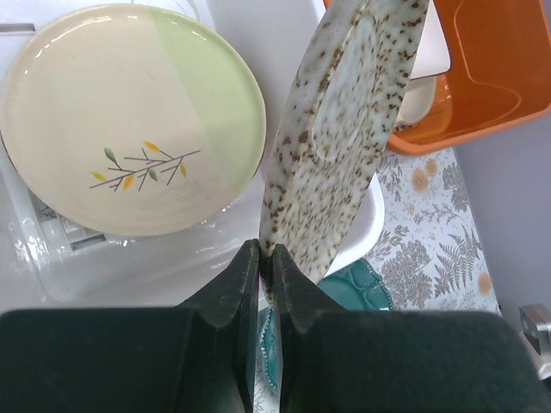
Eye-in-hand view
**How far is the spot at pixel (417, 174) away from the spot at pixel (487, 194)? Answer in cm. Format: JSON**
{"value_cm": 17.6}

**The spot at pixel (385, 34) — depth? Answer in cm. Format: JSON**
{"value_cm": 15.1}

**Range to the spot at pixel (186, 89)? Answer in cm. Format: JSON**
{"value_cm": 29.7}

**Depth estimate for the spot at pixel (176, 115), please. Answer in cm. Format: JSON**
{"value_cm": 29.0}

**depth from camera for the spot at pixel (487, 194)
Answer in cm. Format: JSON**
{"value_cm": 61.7}

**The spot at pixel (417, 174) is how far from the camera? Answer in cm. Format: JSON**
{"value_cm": 55.0}

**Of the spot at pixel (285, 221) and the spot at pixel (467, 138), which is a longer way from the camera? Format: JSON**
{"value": "spot at pixel (467, 138)"}

